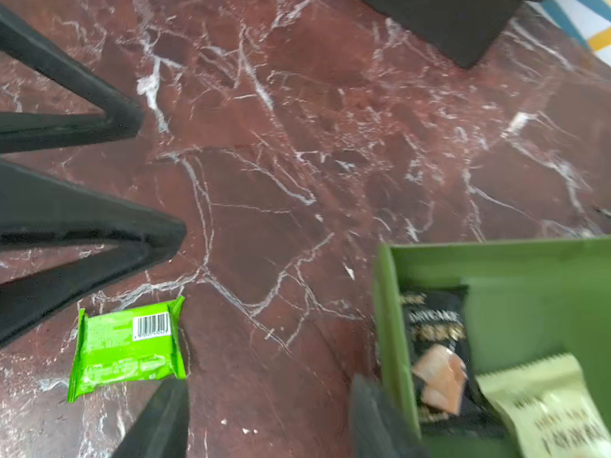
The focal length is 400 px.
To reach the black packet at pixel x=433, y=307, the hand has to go right.
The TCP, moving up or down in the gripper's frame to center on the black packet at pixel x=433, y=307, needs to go 90 mm down.
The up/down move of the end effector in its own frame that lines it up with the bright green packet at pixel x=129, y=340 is 131 mm down.
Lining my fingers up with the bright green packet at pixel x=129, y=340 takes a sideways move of 96 mm to the left.
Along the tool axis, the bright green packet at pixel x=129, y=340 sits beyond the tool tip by 133 mm.
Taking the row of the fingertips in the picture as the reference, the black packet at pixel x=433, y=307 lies above it.
